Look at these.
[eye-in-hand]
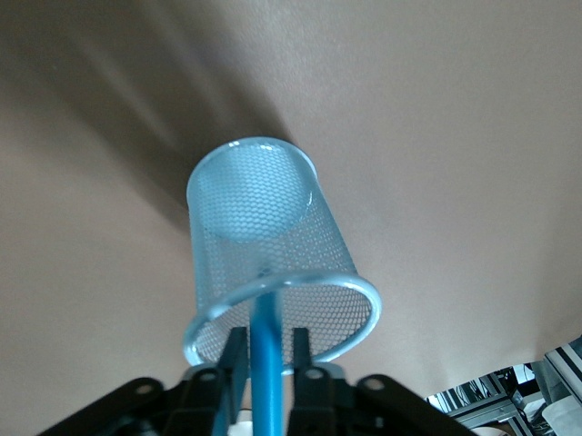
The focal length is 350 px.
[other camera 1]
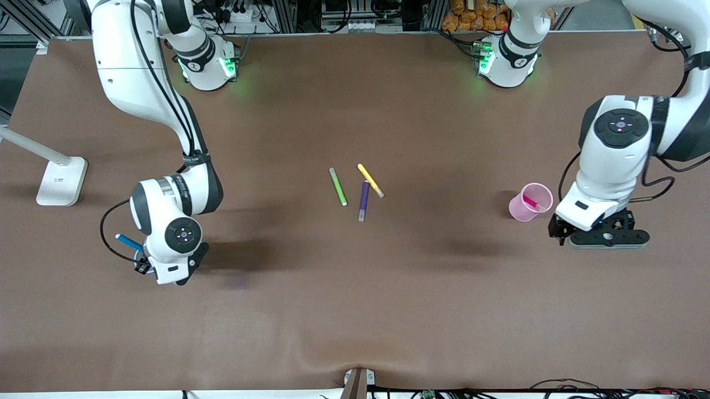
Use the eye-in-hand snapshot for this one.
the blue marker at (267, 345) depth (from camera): 147mm
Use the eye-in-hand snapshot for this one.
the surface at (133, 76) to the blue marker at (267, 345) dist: 131mm
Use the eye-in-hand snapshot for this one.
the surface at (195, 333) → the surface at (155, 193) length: 97mm
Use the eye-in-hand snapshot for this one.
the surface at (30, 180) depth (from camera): 177mm
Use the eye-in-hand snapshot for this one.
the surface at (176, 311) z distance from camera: 284mm
